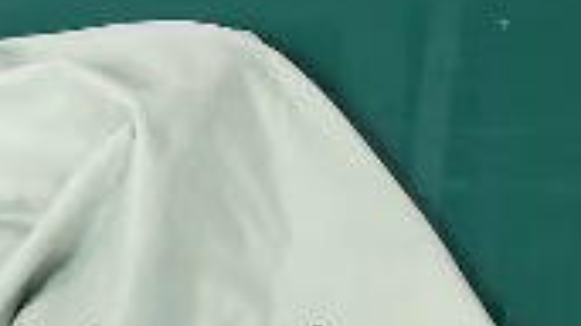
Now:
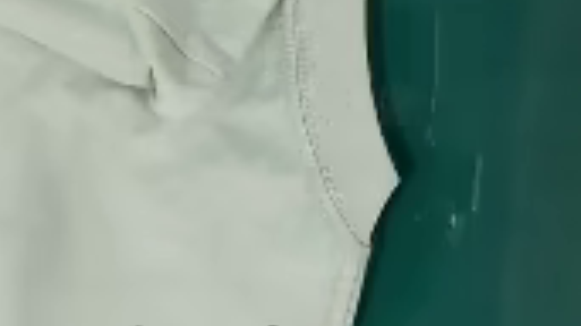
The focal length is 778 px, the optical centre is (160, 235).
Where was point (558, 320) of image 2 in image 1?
out of view
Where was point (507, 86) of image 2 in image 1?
out of view
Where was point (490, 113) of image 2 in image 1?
out of view
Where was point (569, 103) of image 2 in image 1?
out of view
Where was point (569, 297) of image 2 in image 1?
out of view
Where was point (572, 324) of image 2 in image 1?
out of view
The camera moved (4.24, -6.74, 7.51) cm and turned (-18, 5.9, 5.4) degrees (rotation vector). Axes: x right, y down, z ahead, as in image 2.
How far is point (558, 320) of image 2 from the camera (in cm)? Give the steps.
Same point in image 1: out of view, so can't triangulate
Estimated depth ≈ 32.2 cm
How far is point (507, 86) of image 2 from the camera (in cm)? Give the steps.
Same point in image 1: out of view, so can't triangulate
Estimated depth ≈ 30.4 cm
